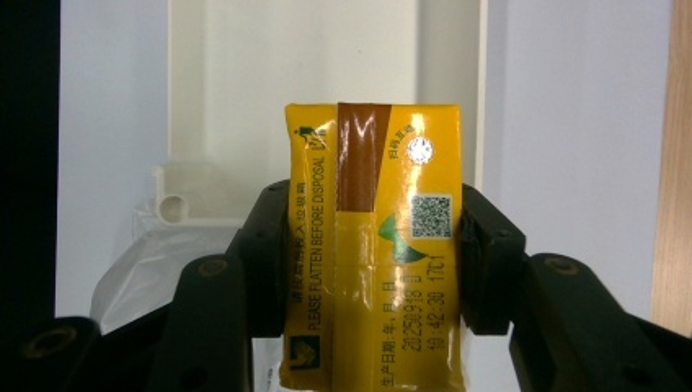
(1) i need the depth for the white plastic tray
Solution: approx. 28.1 cm
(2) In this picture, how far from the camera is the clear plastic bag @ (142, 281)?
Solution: approx. 21.6 cm
